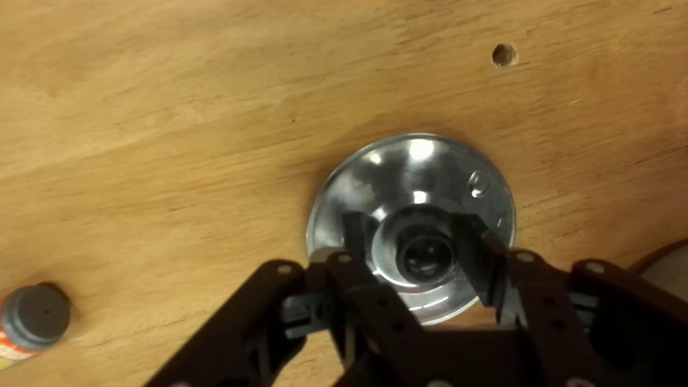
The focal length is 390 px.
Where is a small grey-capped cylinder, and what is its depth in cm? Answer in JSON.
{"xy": [40, 317], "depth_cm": 16.5}
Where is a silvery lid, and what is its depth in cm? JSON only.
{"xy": [408, 167], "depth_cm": 16.5}
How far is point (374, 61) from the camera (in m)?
0.161
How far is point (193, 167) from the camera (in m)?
0.169
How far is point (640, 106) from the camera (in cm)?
17.6
